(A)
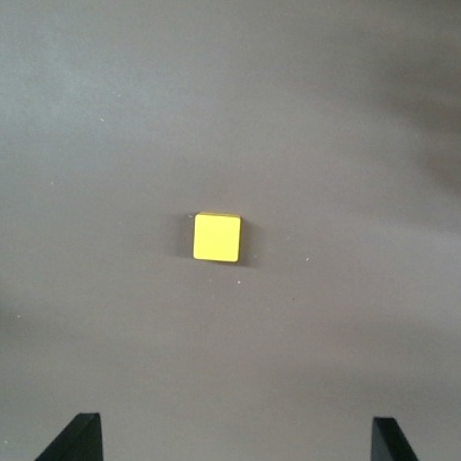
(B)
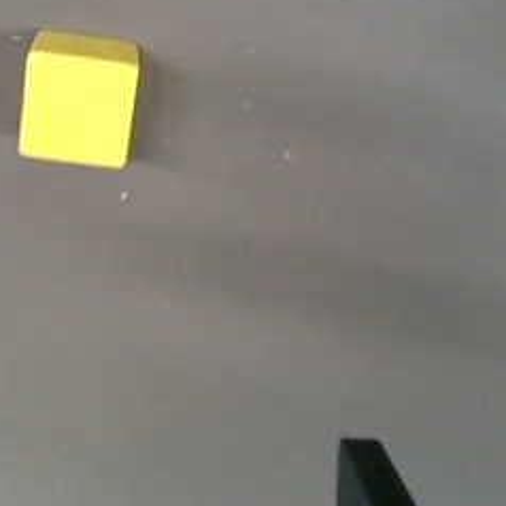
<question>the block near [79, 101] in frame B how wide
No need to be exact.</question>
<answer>Roughly 5 centimetres.</answer>
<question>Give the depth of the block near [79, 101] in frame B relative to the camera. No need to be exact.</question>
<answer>Maybe 37 centimetres.</answer>
